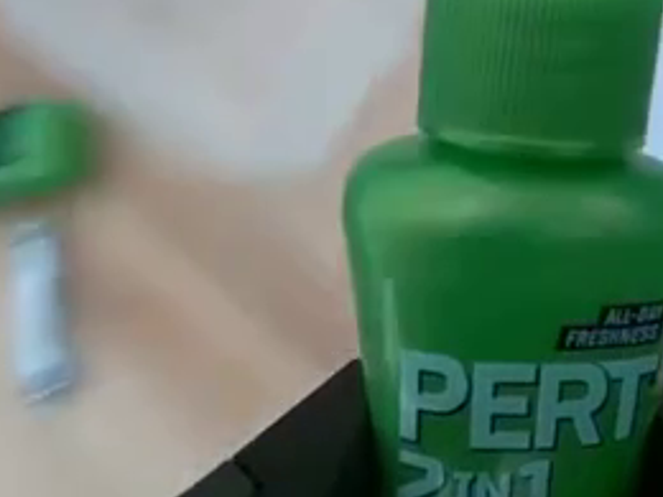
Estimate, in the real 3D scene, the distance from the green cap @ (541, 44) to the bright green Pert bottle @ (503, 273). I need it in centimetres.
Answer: Straight line: 2.1 cm.
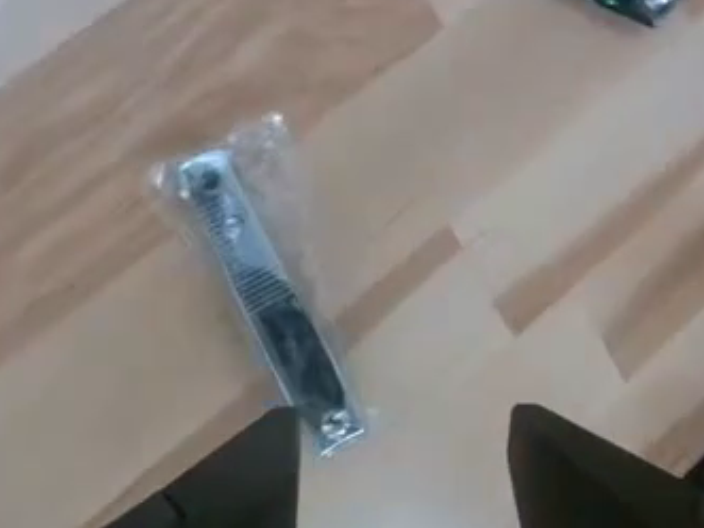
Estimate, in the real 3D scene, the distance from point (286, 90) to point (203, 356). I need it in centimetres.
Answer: Straight line: 6.8 cm.
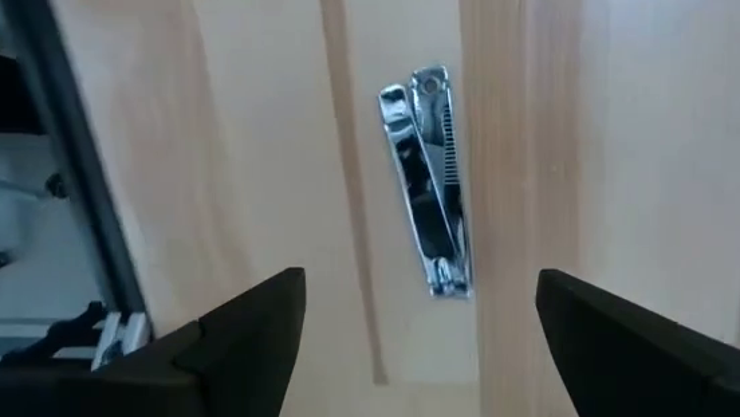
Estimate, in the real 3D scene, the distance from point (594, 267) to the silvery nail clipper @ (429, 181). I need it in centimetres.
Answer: Straight line: 6.6 cm.
